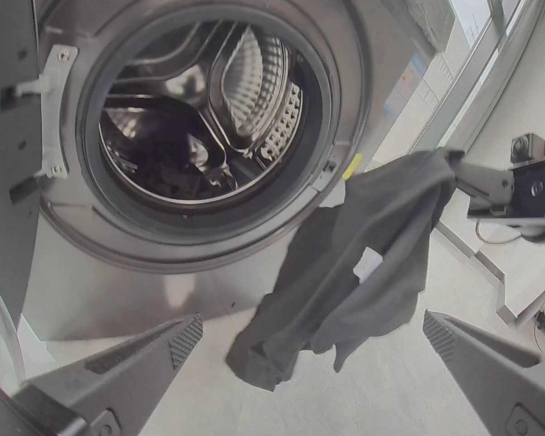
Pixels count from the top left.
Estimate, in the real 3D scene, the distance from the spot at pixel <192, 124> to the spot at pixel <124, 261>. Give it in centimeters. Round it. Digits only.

35

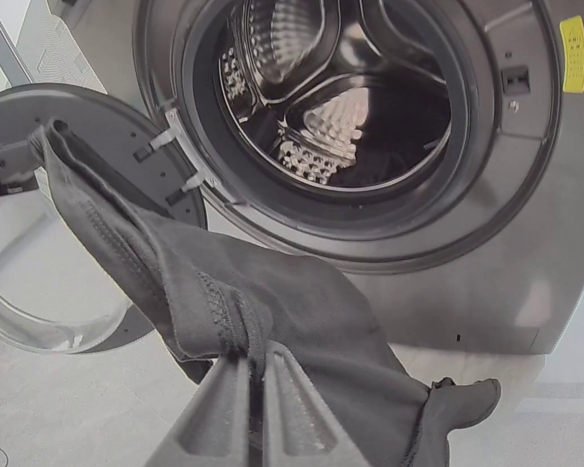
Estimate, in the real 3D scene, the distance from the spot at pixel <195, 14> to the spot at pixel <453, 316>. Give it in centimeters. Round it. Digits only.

51

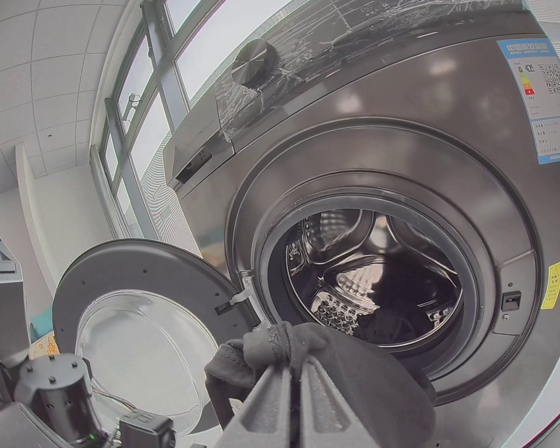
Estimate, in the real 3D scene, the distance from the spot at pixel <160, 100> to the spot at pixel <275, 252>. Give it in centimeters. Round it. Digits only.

185

